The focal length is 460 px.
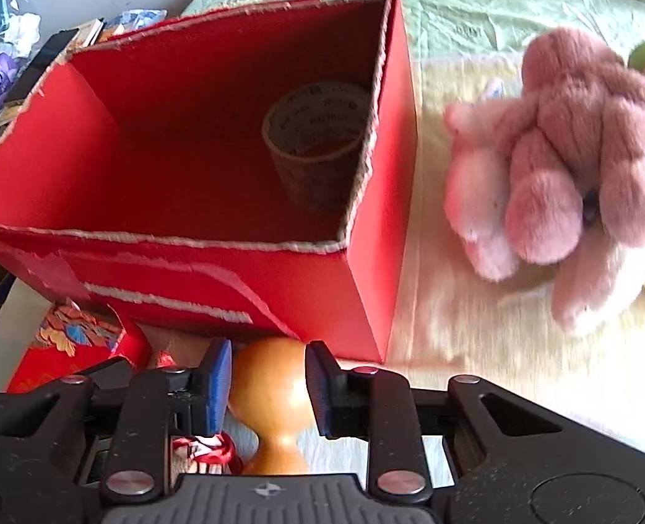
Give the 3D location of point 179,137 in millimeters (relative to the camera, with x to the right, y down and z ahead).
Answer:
(-125, -110, 383)

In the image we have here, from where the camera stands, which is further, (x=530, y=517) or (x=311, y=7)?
(x=311, y=7)

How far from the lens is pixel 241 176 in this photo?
1.159 feet

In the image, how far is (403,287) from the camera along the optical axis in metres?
0.279

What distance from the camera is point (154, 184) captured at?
0.367 m

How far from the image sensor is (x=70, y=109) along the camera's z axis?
328 millimetres

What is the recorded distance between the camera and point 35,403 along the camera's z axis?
7.2 centimetres

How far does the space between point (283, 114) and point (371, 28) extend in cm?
8.3

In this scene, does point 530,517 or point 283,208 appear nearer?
point 530,517

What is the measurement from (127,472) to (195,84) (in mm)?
332

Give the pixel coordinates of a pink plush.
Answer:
[567,144]

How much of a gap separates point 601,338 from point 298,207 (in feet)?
0.715

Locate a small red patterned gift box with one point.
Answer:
(72, 349)

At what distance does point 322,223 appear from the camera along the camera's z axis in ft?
1.027

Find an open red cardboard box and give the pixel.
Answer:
(146, 237)

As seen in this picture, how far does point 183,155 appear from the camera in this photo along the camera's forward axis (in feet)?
1.242

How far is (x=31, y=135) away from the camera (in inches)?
11.64

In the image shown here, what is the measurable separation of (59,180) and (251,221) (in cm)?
16.6

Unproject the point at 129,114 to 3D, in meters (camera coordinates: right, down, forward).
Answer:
(-0.170, -0.131, 0.368)

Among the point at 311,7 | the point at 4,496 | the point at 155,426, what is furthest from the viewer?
the point at 311,7
